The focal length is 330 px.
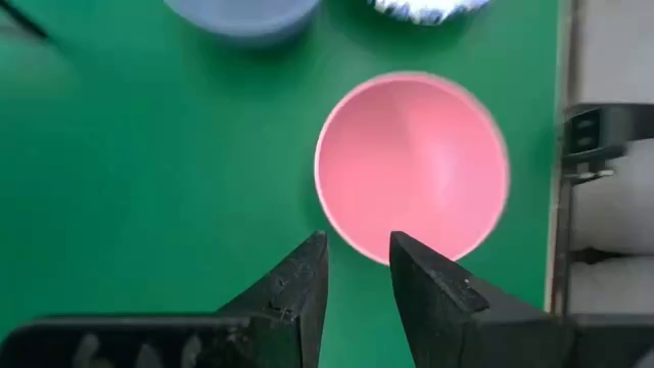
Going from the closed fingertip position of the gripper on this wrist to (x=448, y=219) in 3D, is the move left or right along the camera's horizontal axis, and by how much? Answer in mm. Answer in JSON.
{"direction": "right", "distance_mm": 91}

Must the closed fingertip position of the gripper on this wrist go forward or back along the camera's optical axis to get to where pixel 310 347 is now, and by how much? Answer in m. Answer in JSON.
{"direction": "back", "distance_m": 0.040}

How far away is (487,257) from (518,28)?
251 mm

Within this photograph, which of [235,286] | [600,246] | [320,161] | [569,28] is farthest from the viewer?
[600,246]

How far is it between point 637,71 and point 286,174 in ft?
1.579

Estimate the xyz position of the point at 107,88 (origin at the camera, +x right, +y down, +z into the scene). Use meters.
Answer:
(-0.204, -0.091, 0.301)

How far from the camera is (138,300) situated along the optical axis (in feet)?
0.934

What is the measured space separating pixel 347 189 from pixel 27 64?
309 millimetres

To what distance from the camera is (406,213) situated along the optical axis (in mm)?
305

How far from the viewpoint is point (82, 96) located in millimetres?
297

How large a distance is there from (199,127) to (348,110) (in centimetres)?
14.3

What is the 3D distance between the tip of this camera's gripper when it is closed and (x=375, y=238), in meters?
0.169

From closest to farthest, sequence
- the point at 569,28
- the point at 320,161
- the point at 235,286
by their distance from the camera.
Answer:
the point at 320,161, the point at 235,286, the point at 569,28

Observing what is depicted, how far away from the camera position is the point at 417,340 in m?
0.082

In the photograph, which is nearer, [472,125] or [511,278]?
[472,125]

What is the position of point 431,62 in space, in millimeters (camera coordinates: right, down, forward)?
(105, -129, 341)

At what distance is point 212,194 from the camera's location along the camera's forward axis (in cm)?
30.1

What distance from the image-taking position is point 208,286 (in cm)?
29.3

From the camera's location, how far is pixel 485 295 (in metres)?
0.065

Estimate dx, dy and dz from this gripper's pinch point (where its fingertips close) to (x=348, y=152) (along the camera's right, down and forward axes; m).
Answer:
(0.007, -0.050, 0.185)

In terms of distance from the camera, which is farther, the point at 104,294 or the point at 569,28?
the point at 569,28

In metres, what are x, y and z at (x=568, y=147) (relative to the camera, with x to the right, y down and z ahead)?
(0.240, -0.040, 0.329)

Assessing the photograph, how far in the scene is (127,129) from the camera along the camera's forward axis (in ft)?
0.981

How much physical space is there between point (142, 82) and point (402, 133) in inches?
9.65

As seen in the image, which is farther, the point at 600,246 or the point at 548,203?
the point at 600,246

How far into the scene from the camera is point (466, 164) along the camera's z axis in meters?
0.285

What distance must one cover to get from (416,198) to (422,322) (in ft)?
0.787
